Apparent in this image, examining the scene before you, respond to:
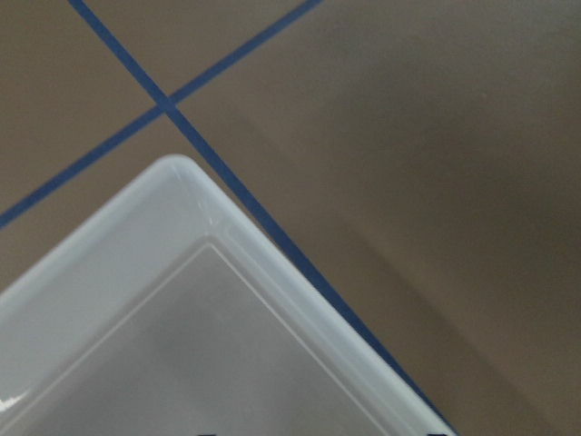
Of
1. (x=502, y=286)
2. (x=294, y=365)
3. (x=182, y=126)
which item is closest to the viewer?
(x=294, y=365)

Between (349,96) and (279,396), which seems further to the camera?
(349,96)

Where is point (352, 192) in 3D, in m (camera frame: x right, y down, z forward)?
(0.047, -0.022, 0.322)

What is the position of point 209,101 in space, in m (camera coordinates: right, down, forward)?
(-0.066, -0.097, 0.343)

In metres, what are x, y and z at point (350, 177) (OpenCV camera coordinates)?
(0.046, -0.033, 0.326)

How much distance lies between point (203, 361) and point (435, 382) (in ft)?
0.508

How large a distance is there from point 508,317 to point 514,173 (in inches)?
4.39

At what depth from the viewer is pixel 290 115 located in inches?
13.40

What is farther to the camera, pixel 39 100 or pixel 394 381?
pixel 39 100

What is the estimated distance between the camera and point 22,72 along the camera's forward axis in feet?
1.142

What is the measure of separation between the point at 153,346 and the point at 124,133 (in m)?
0.165

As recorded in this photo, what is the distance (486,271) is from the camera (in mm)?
305

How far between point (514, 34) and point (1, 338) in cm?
43.6

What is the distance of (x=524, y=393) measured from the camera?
0.280 m

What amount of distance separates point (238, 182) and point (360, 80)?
0.134 meters

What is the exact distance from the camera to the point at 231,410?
0.895 feet

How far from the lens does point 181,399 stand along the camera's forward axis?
0.900ft

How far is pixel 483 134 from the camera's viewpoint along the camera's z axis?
33.9 centimetres

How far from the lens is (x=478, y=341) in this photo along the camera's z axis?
0.951ft

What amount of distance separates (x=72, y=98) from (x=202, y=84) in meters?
0.106

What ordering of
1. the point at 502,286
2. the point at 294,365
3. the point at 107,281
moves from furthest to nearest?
the point at 502,286 → the point at 294,365 → the point at 107,281

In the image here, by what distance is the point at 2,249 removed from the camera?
30.4 cm
